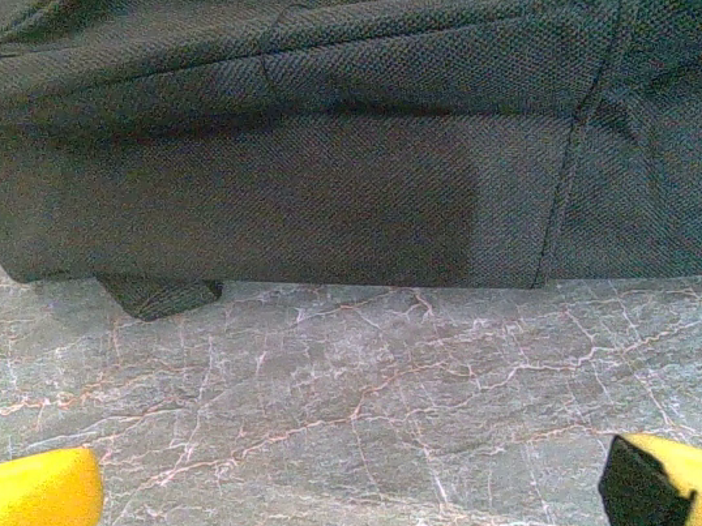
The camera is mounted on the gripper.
- What's the 3D distance point (85,360) to point (476,283) (millimeters)? Return JSON.
- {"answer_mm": 147}
- Figure out whether point (85,360) or point (89,25) is nearer the camera. Return JSON.
- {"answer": "point (89,25)"}
- Depth to point (196,454), please. In millimeters, please. Return JSON.
- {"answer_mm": 164}
- Please determine how far apart point (196,454) and point (89,25) are. In millimeters, please. Return JSON.
- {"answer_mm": 139}
